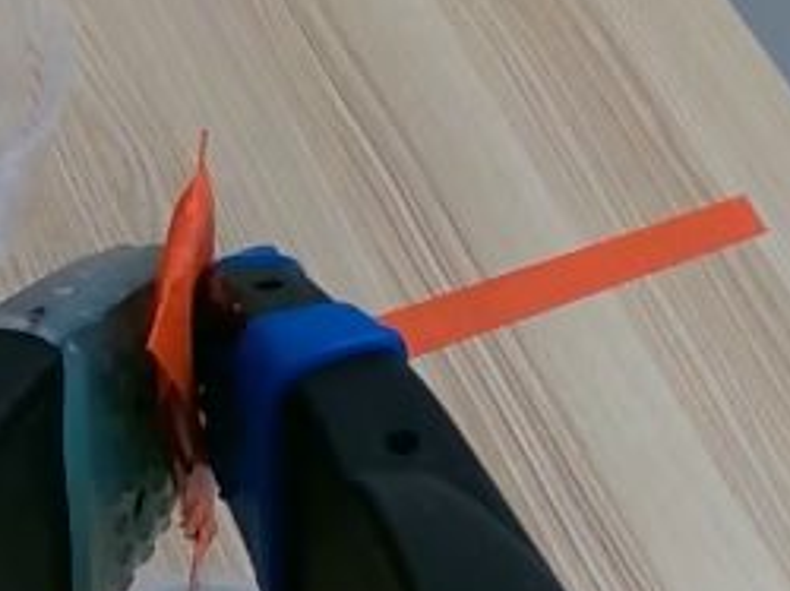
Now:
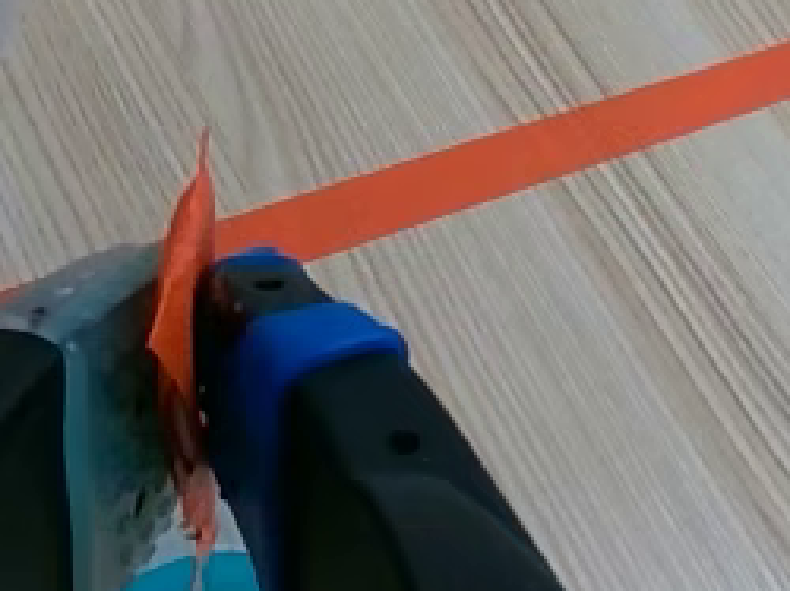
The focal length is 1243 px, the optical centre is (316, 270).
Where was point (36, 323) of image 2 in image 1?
on the gripper
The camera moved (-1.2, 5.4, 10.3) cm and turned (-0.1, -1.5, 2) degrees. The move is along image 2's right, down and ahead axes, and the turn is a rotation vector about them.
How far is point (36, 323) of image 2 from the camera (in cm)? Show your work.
In image 1: it moves with the camera, so can't triangulate
Depth ≈ 10.5 cm
